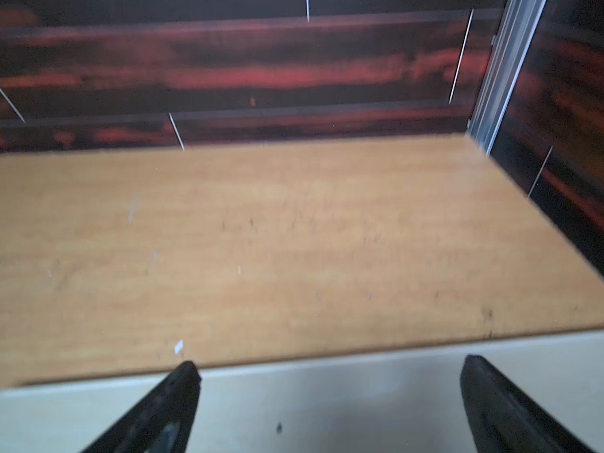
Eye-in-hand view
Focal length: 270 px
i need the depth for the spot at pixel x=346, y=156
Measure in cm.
Approximately 41.5 cm.
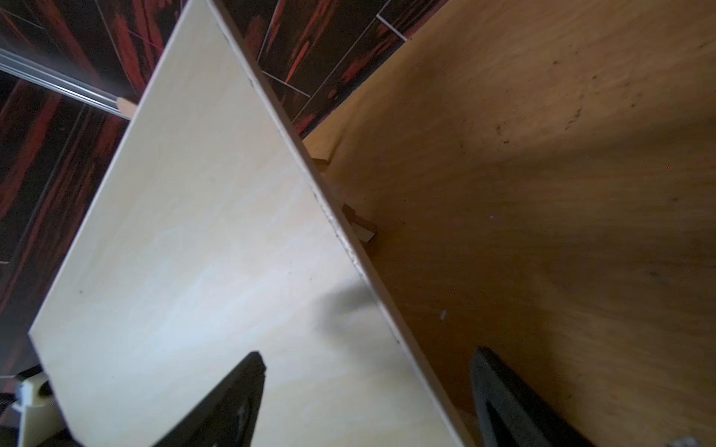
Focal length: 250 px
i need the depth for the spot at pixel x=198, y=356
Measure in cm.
Approximately 16.1 cm.
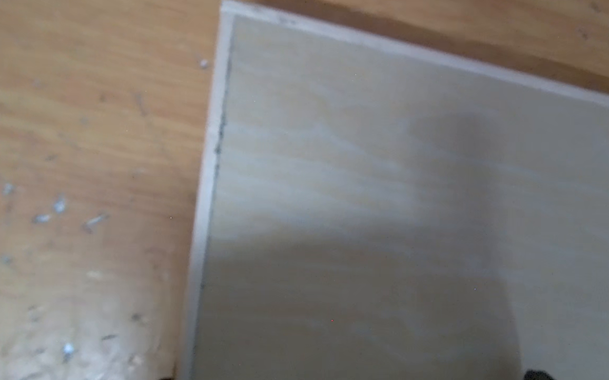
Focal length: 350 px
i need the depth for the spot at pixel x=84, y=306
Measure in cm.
Approximately 9.7 cm.
